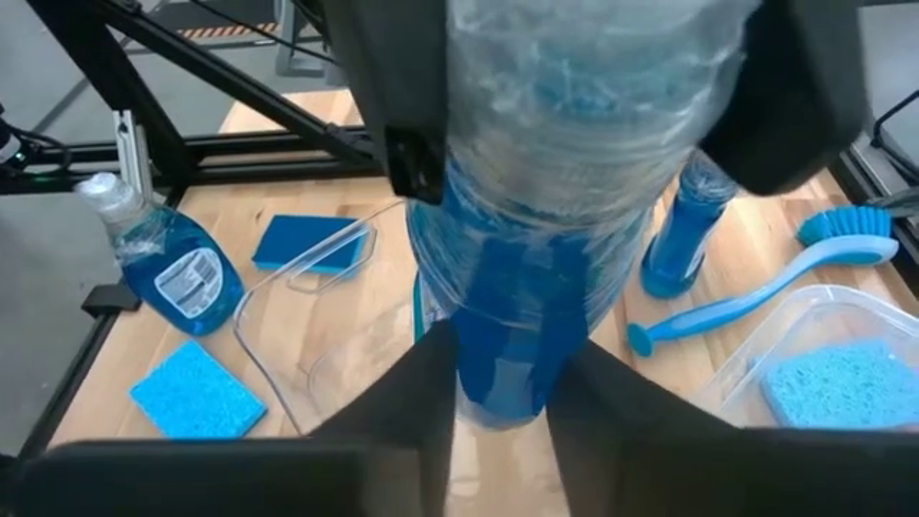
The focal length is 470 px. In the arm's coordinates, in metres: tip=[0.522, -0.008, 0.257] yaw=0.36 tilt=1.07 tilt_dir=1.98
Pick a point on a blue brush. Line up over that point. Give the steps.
Blue brush: pixel (853, 250)
Spot straight below the gripper: below the picture
Gap right in the picture: about 0.311 m
Gap up in the picture: about 0.209 m
Picture right, in the arm's axes = (cos(yaw), sin(yaw)) = (cos(0.36), sin(0.36)) = (0.936, 0.352)
Picture up, in the arm's axes = (-sin(yaw), cos(yaw)) = (-0.352, 0.936)
Move = gap right * picture right + gap up * picture up = 0.311 * (0.936, 0.352) + 0.209 * (-0.352, 0.936) = (0.218, 0.305) m
Goal = tip + move = (0.522, -0.008) + (0.218, 0.305) = (0.740, 0.297) m
Distance to move = sqrt(0.218^2 + 0.305^2) = 0.375 m
Already lined up (within 0.02 m)? 0.375 >= 0.02, so no
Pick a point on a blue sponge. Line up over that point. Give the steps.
Blue sponge: pixel (198, 404)
Spot straight below the gripper: below the picture
Gap right in the picture: about -0.241 m
Gap up in the picture: about 0.101 m
Picture right, in the arm's axes = (cos(yaw), sin(yaw)) = (cos(0.36), sin(0.36)) = (0.936, 0.352)
Picture up, in the arm's axes = (-sin(yaw), cos(yaw)) = (-0.352, 0.936)
Move = gap right * picture right + gap up * picture up = -0.241 * (0.936, 0.352) + 0.101 * (-0.352, 0.936) = (-0.261, 0.010) m
Goal = tip + move = (0.522, -0.008) + (-0.261, 0.010) = (0.261, 0.002) m
Distance to move = sqrt((-0.261)^2 + 0.010^2) = 0.261 m
Already lined up (within 0.02 m)? 0.261 >= 0.02, so no
